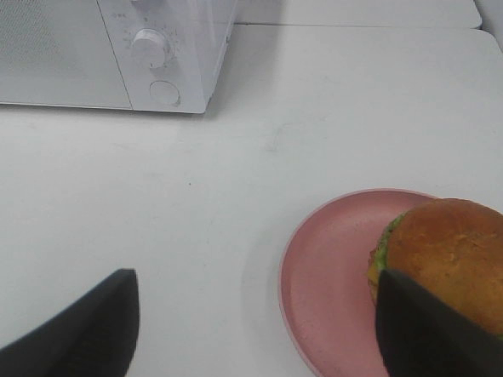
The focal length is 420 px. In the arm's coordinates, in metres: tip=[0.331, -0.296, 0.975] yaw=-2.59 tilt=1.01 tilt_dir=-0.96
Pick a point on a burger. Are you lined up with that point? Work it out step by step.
Burger: at (455, 259)
Spot straight below the gripper: below the picture
Offset right in the picture ≈ 0.117 m
Offset up in the picture ≈ 0.079 m
Picture right, in the arm's axes = (cos(yaw), sin(yaw)) = (cos(-2.59), sin(-2.59)) = (-0.852, -0.524)
Picture up, in the arm's axes = (-sin(yaw), cos(yaw)) = (0.524, -0.852)
Move = offset right × picture right + offset up × picture up = 0.117 × (-0.852, -0.524) + 0.079 × (0.524, -0.852) = (-0.058, -0.129) m
Target = tip + move = (0.331, -0.296) + (-0.058, -0.129) = (0.273, -0.425) m
Distance to move = √((-0.058)² + (-0.129)²) = 0.141 m
Lined up (within 0.02 m)? 0.141 ≥ 0.02, so no
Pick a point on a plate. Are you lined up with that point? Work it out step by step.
Plate: at (328, 282)
Spot straight below the gripper: below the picture
Offset right in the picture ≈ 0.044 m
Offset up in the picture ≈ 0.109 m
Picture right, in the arm's axes = (cos(yaw), sin(yaw)) = (cos(-2.59), sin(-2.59)) = (-0.852, -0.524)
Picture up, in the arm's axes = (-sin(yaw), cos(yaw)) = (0.524, -0.852)
Move = offset right × picture right + offset up × picture up = 0.044 × (-0.852, -0.524) + 0.109 × (0.524, -0.852) = (0.020, -0.116) m
Target = tip + move = (0.331, -0.296) + (0.020, -0.116) = (0.351, -0.412) m
Distance to move = √(0.020² + (-0.116)²) = 0.118 m
Lined up (within 0.02 m)? 0.118 ≥ 0.02, so no
